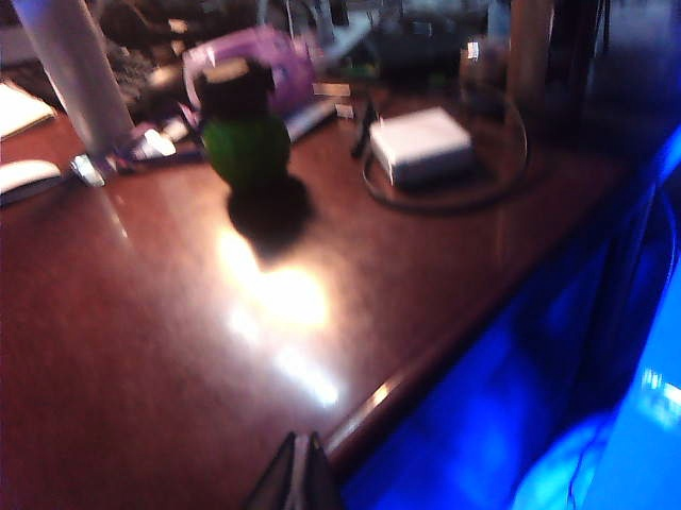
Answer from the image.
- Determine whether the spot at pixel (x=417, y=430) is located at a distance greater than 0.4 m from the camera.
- no
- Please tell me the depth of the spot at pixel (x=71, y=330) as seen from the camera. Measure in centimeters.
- That's 34 cm.
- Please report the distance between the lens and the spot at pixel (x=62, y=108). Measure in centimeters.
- Approximately 74 cm.
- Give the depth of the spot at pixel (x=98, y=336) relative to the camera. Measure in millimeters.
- Maybe 334 mm.
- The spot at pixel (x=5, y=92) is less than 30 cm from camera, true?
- no
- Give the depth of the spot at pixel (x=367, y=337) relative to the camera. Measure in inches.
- I'd say 12 in.
